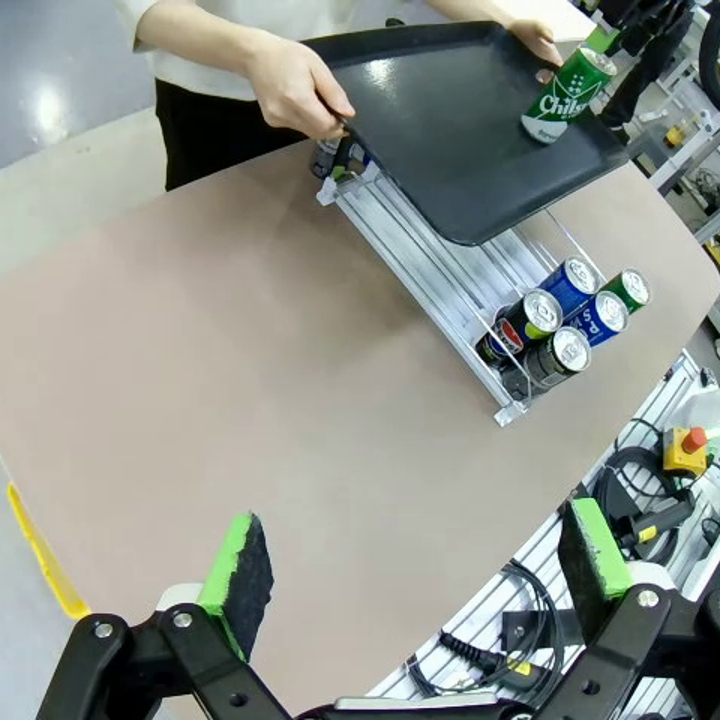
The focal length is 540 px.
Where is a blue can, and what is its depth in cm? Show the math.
Position in the image: (572, 284)
Endpoints: (556, 267), (585, 300)
Apparent size = sqrt((585 - 556)^2 + (300 - 267)^2) = 44 px
Real size: about 5.0 cm
Distance from the camera = focal length * real size / apparent size = 540 * 5.0 / 44 = 61.4 cm
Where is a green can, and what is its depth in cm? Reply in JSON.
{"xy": [588, 71], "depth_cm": 49.6}
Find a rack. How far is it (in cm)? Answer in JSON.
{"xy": [461, 284], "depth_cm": 70.1}
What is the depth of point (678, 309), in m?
0.86
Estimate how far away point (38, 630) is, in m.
1.05
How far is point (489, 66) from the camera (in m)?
0.64
